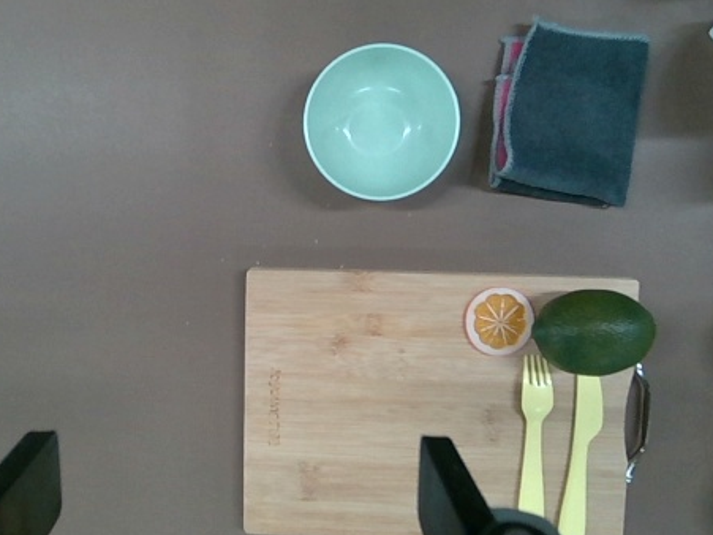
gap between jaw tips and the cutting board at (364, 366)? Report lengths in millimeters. 374
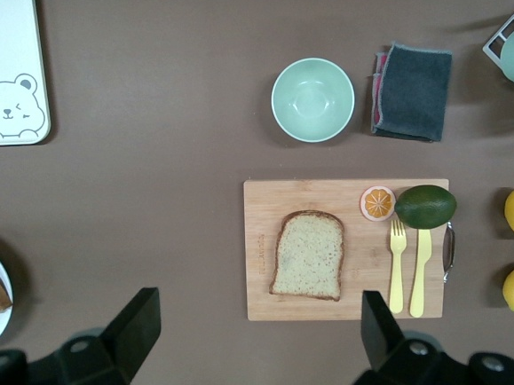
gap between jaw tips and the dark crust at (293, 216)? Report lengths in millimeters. 382
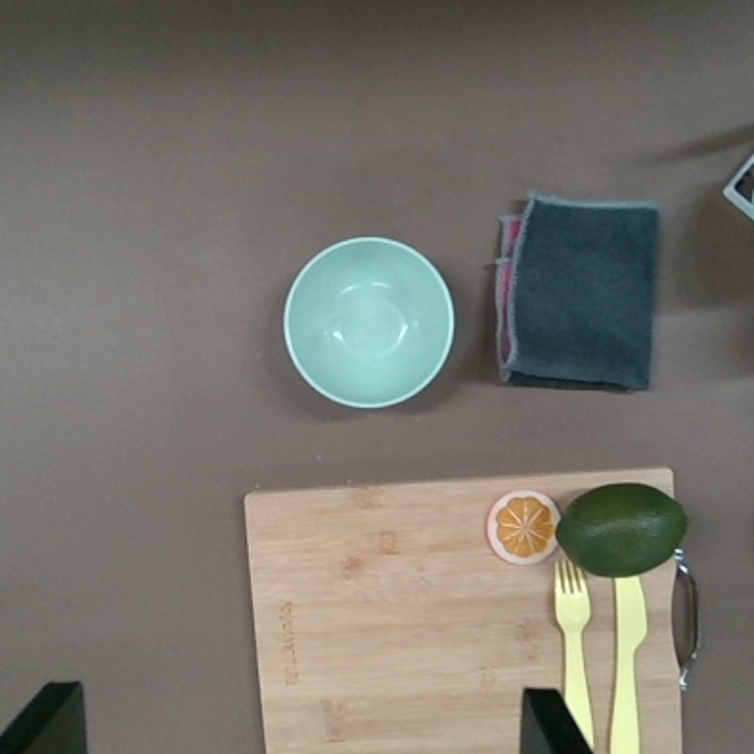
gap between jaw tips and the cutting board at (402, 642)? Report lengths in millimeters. 431
